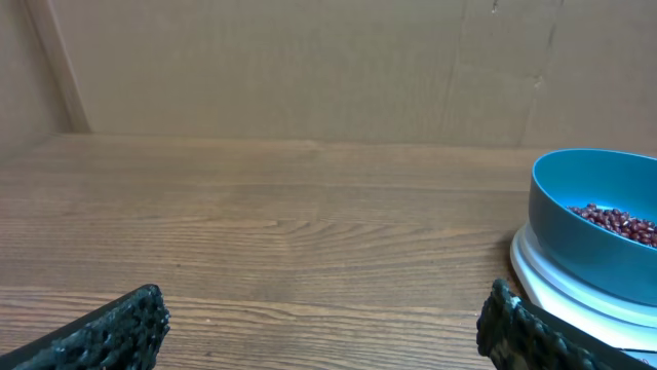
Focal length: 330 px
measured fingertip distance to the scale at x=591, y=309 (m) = 0.277
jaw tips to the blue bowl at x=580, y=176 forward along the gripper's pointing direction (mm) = 247
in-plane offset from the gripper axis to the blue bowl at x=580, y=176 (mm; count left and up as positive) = (-265, -72)
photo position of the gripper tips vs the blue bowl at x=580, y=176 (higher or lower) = lower
